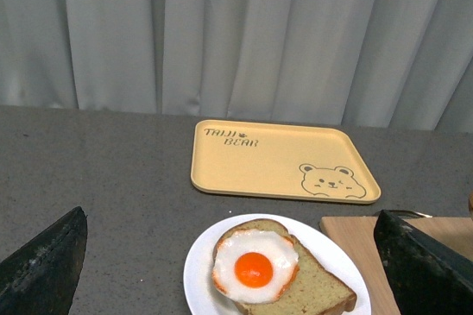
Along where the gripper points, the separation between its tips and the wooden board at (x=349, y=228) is 287 mm.
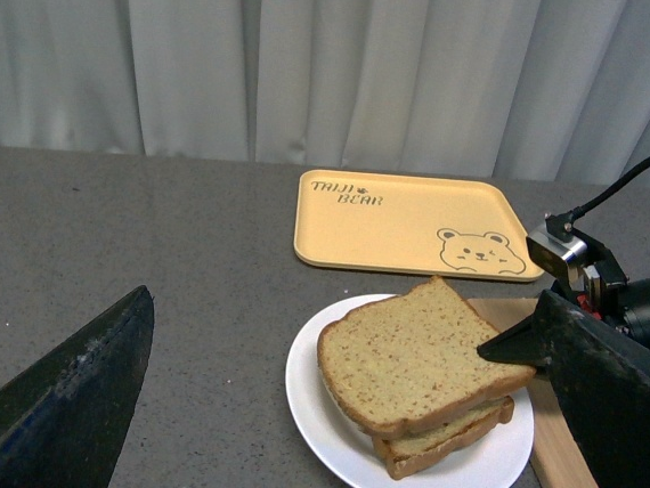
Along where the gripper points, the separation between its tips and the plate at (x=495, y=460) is 120 mm.
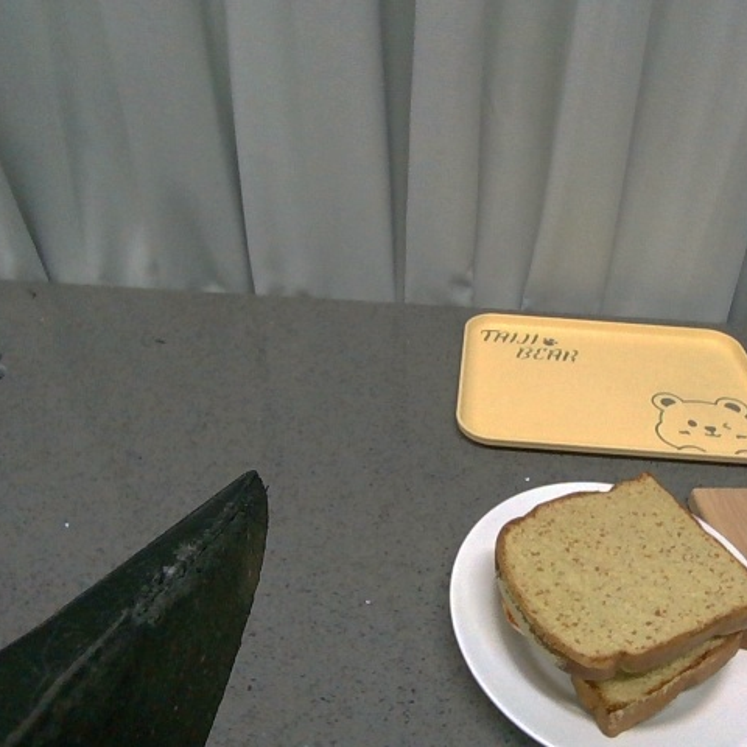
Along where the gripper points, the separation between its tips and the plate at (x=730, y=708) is 121 mm.
